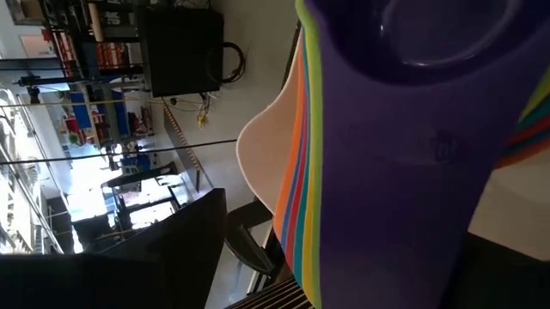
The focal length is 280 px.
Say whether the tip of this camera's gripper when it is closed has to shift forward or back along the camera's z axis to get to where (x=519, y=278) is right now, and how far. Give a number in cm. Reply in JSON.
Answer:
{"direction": "back", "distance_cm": 6.0}

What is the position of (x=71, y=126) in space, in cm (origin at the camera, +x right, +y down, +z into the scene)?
(-341.7, -50.7, 459.1)

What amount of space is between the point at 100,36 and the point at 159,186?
2.788 metres

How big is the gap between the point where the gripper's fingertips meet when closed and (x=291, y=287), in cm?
21.1

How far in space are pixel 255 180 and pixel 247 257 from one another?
0.203 m

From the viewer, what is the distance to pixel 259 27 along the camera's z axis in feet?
5.748

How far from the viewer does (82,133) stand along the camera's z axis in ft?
15.381

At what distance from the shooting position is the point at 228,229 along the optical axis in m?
0.351

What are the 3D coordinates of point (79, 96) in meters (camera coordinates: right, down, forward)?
(-2.696, -0.827, 3.764)

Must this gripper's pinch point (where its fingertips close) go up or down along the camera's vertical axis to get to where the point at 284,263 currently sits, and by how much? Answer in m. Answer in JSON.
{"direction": "down", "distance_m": 0.103}

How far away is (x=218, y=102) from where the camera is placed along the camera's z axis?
251.8 centimetres

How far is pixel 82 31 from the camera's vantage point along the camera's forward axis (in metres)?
2.290

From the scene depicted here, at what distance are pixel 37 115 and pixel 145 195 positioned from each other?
224.5 cm

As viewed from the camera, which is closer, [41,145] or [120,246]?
[120,246]

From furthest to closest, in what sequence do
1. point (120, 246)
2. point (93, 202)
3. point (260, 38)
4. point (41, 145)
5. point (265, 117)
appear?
point (41, 145), point (93, 202), point (260, 38), point (265, 117), point (120, 246)

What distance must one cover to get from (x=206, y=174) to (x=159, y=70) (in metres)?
1.492

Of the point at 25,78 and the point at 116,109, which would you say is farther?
the point at 116,109

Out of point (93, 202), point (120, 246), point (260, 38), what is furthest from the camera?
point (93, 202)

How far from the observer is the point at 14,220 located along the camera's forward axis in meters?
3.912

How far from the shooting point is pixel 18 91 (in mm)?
2189

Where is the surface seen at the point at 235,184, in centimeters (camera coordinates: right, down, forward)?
(-37.9, 26.0, 258.4)

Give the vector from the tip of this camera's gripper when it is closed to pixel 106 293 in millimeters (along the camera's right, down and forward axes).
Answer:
(-35, 1, -70)

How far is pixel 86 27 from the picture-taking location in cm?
229.9

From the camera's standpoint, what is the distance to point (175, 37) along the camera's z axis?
6.442 ft

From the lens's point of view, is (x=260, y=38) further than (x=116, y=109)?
No

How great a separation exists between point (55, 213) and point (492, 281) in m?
5.651

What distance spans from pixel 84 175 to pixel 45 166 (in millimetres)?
691
